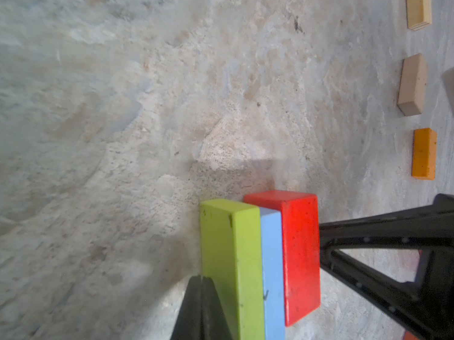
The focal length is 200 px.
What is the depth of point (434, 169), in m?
0.26
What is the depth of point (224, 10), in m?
0.12
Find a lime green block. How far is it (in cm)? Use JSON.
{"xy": [228, 219], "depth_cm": 8.7}
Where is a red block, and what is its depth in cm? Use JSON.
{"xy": [297, 208], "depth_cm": 10.4}
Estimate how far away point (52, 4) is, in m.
0.08
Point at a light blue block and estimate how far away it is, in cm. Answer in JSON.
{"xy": [271, 220], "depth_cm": 9.6}
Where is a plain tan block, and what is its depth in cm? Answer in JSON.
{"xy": [415, 68], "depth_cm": 23.6}
